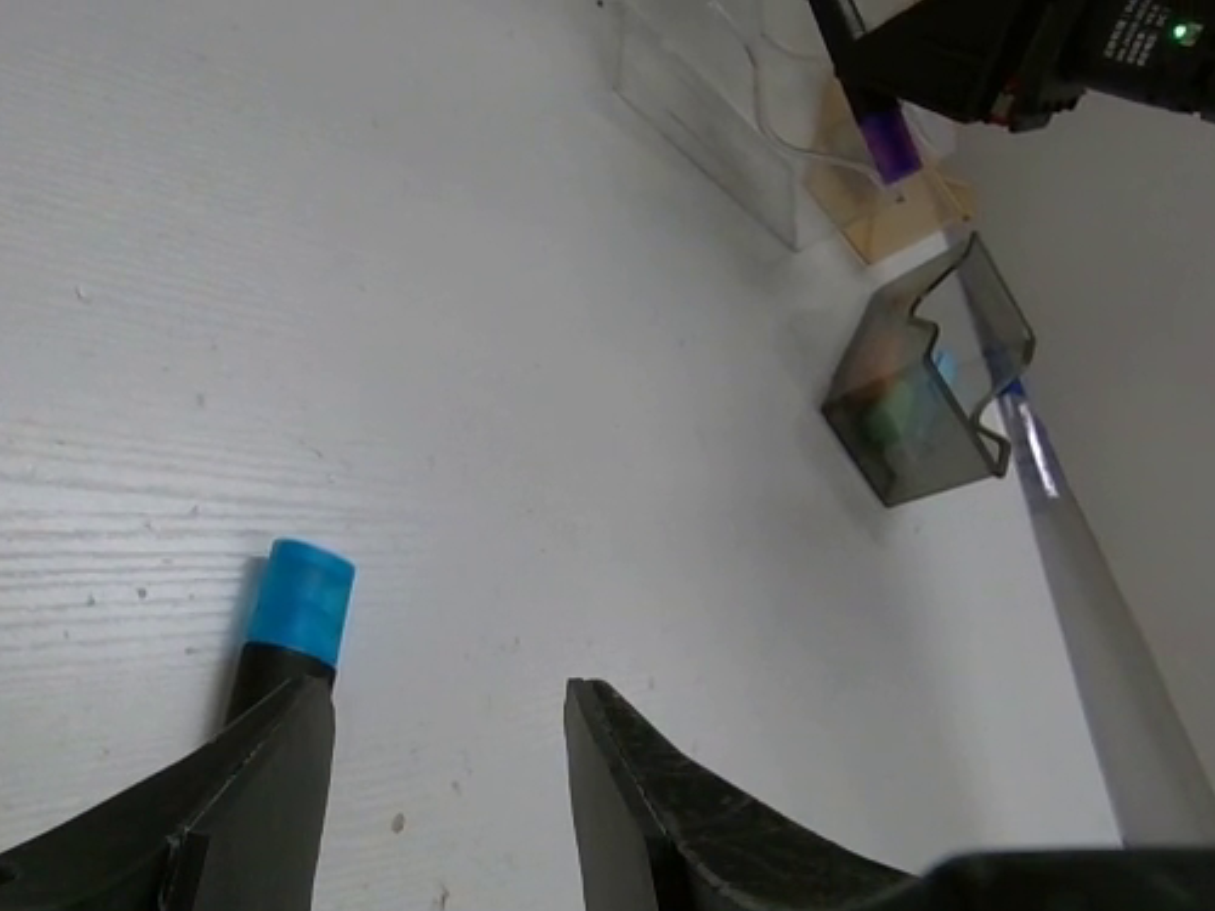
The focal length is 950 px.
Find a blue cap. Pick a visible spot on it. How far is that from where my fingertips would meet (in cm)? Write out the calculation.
Where the fingertips would meet: pixel (445, 695), depth ~ 14.9 cm
Blue cap: pixel (307, 584), depth ~ 26.4 cm
Forward = object depth - fingertip depth = 26.4 - 14.9 = 11.5 cm
Right of the fingertips ~ -4.3 cm
Down from the fingertips ~ -1.8 cm
Total distance = sqrt(forward**2 + right**2 + down**2) = sqrt(11.5**2 + (-4.3)**2 + (-1.8)**2) = 12.4 cm
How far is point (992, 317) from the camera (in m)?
0.578
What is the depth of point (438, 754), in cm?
29.8
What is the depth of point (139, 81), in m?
0.293
